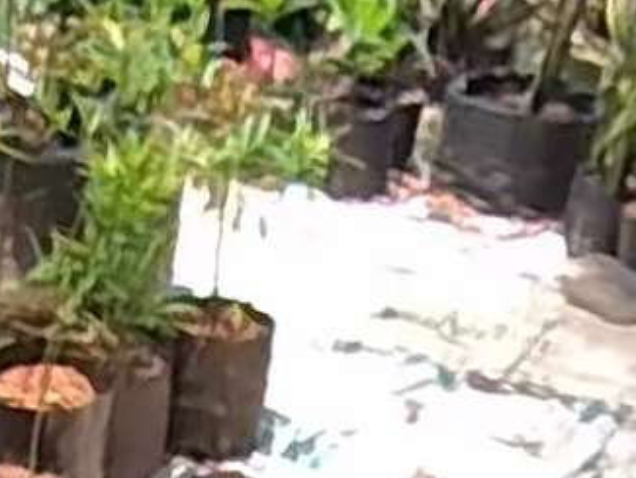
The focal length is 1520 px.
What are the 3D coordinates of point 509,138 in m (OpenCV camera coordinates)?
(0.363, -0.191, 2.952)

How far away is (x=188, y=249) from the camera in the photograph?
2373 mm

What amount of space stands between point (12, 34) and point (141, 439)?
1.935 feet

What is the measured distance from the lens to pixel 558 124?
115.95 inches

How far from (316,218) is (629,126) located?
0.580 meters

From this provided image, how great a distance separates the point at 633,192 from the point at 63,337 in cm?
134.5

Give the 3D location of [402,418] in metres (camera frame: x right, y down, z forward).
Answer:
(0.117, 0.250, 2.137)

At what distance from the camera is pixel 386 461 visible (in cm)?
201.9

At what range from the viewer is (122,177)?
1.510m

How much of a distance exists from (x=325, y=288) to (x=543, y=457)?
2.015 ft

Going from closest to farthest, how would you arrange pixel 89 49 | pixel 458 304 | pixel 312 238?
pixel 89 49, pixel 458 304, pixel 312 238

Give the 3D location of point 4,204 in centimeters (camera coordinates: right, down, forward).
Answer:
(-42.1, -4.7, 202.6)

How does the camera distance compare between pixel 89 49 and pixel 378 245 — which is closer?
pixel 89 49

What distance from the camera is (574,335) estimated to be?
2.417 metres

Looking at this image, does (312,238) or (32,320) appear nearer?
(32,320)

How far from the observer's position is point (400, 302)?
251.4cm

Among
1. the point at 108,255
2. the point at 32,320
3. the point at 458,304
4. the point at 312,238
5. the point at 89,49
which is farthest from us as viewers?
the point at 312,238

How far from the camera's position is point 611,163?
2746 millimetres

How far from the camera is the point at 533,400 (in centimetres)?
220.5

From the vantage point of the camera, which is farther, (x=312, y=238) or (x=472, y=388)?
(x=312, y=238)

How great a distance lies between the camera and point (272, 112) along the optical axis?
191.5 cm

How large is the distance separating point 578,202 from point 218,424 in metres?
1.030

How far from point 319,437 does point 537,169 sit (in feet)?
3.358
